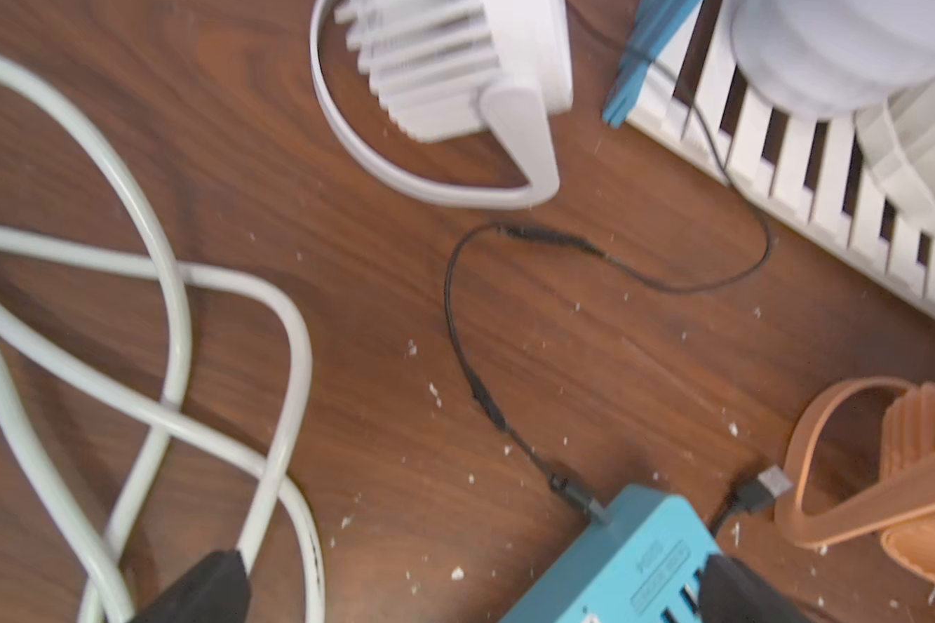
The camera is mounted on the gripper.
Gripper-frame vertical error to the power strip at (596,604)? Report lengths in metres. Go 0.108 metres down.
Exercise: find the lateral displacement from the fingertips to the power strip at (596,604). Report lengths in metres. Estimate: 0.052 metres right.
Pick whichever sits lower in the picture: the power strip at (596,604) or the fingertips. The power strip at (596,604) is lower in the picture.
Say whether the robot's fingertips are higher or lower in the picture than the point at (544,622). The robot's fingertips are higher in the picture.
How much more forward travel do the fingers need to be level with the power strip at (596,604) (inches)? Something like 2.1 inches.
